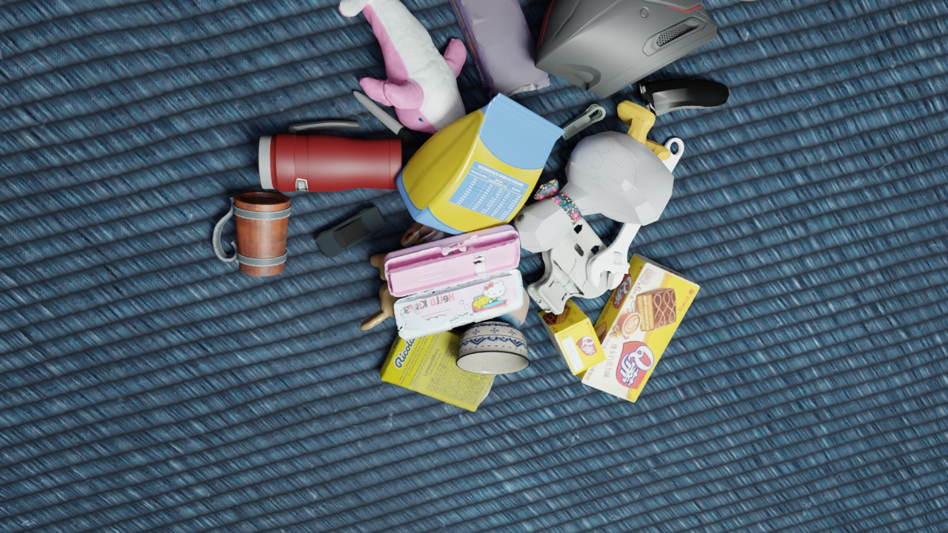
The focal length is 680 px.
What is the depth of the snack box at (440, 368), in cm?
113.2
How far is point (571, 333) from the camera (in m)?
1.081
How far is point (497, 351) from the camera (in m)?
1.035
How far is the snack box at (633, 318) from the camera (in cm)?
114.7
